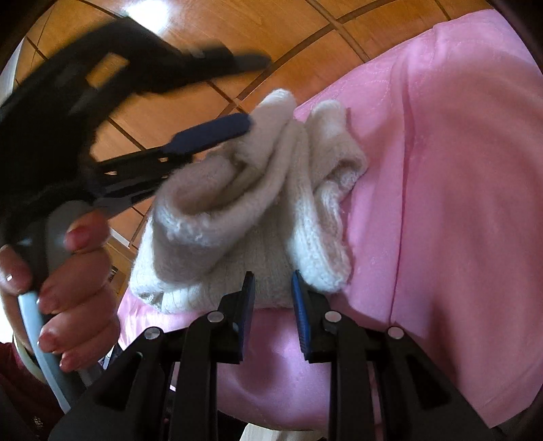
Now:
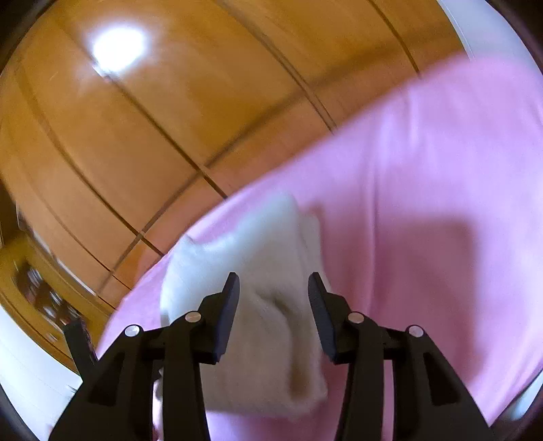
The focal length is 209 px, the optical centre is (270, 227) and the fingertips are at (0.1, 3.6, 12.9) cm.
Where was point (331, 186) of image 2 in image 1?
[360, 92]
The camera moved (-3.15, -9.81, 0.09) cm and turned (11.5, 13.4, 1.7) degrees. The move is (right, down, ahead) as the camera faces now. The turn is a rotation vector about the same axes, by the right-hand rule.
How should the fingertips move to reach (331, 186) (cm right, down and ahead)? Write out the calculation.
Match in image 1: (360, 92)
Lens distortion: too large to triangulate
Depth by eye ≈ 33.0 cm
Right of the camera ≈ 10.0 cm
Down from the camera ≈ -6.8 cm
From the fingertips = (right, down, depth) - fingertips = (10.0, -6.8, 33.0) - (0.1, 3.6, 12.9) = (9.9, -10.4, 20.1) cm
Would closing now pinch that exact spot? no
